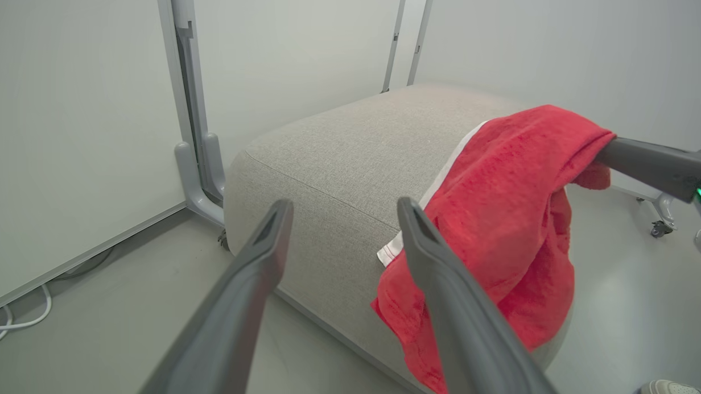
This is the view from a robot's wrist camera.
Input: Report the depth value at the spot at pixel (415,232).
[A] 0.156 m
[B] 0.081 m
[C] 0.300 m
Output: B
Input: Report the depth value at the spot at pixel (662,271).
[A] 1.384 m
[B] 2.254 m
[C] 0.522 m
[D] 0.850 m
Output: D
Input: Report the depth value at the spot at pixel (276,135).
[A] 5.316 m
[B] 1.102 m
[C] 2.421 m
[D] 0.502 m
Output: D
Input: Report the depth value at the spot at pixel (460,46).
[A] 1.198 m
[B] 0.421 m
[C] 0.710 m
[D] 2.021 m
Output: A
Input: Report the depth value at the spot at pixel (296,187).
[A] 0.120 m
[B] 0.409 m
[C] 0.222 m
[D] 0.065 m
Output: B
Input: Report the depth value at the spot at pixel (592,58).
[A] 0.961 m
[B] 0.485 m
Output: A
